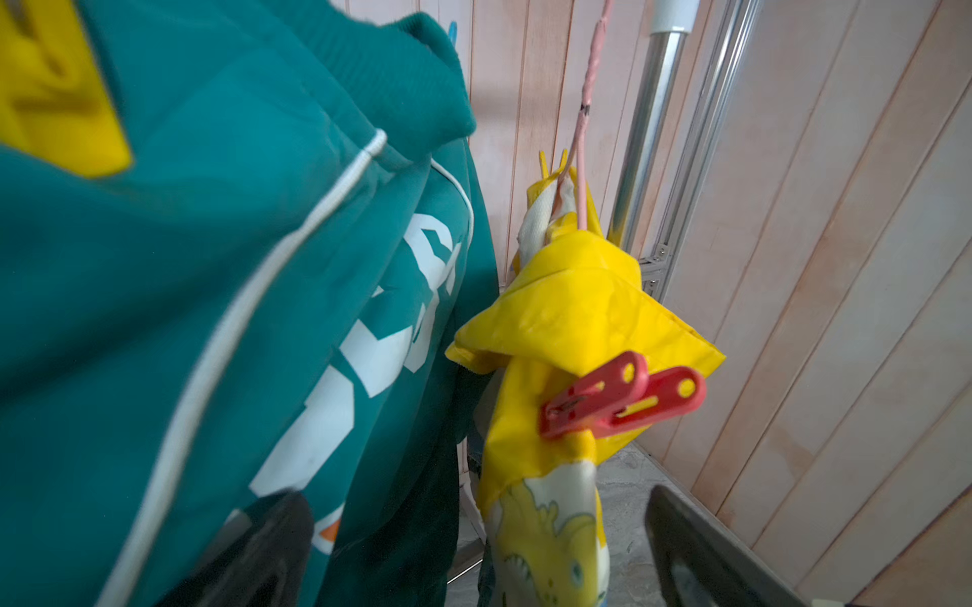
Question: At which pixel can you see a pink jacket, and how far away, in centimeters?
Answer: I can't see the pink jacket here.

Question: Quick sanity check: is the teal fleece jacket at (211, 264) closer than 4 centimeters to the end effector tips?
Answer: No.

